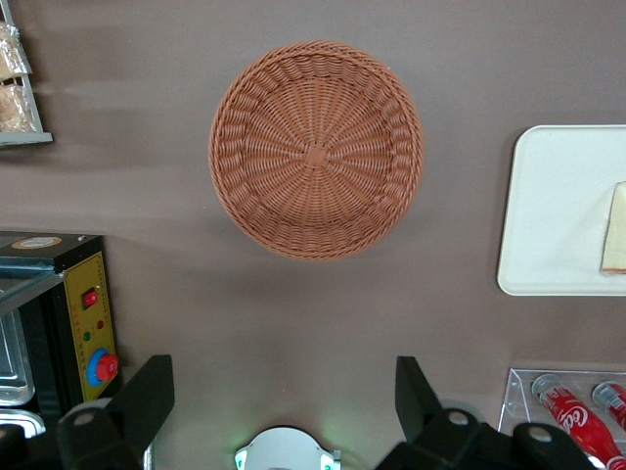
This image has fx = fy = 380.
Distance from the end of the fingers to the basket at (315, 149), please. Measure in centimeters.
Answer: 43.0 cm.
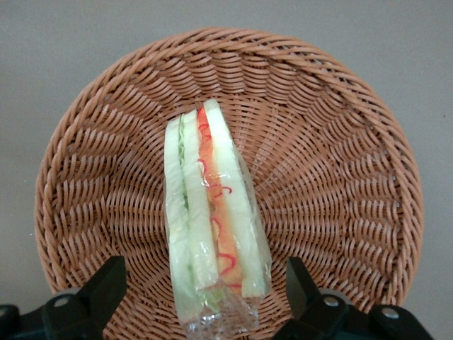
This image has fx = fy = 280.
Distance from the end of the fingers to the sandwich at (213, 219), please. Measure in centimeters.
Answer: 3.1 cm.
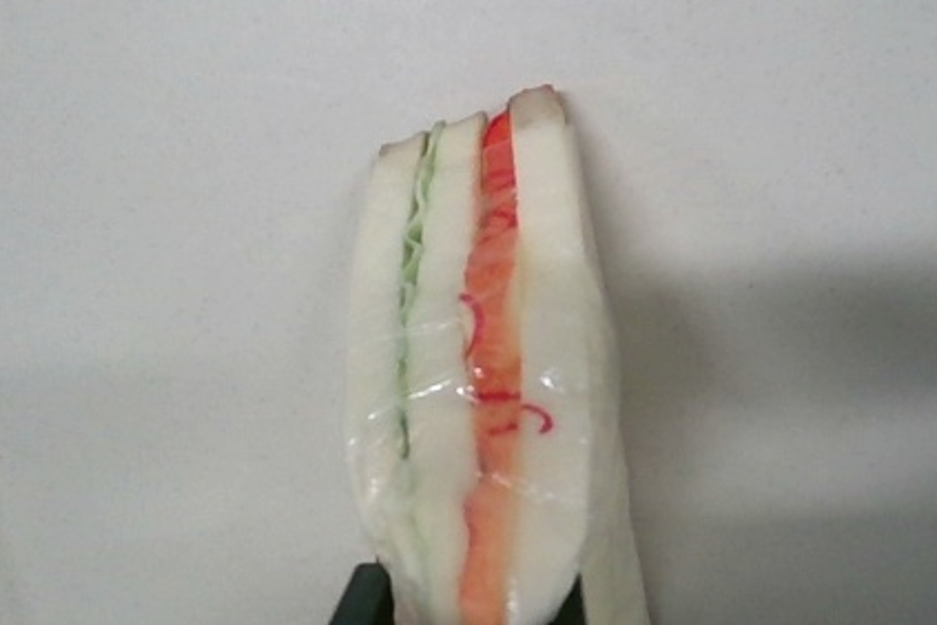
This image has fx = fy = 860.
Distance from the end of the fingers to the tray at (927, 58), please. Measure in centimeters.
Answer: 15.1 cm.
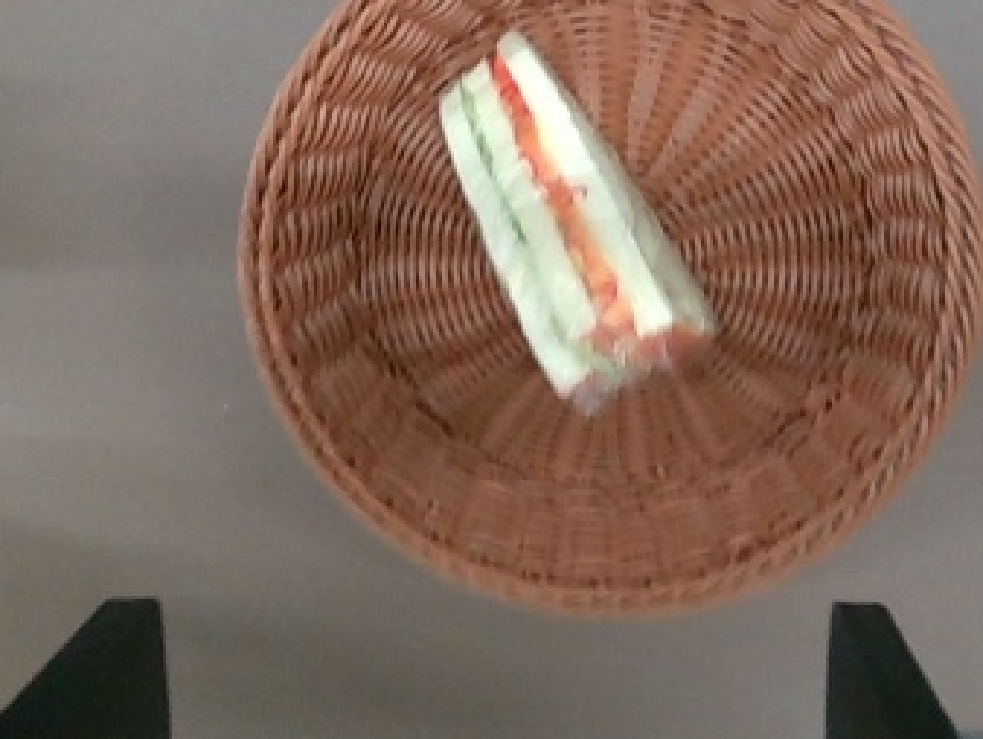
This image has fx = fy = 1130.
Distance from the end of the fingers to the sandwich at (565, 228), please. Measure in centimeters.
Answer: 23.7 cm.
